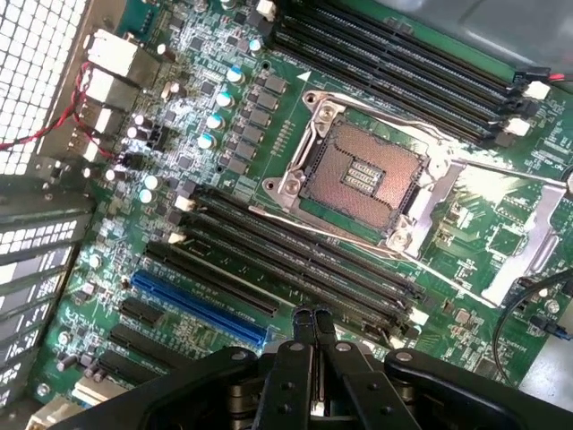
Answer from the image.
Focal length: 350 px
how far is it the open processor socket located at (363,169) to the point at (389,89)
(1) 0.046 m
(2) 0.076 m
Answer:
(1)
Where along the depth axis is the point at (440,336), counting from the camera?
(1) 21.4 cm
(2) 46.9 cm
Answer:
(1)
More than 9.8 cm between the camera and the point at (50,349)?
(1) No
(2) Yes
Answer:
(2)
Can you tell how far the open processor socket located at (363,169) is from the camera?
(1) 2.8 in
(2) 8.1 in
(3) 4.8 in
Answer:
(2)
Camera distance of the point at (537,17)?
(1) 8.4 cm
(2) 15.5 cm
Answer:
(2)
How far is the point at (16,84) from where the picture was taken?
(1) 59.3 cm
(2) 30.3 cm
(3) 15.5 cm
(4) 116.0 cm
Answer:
(3)
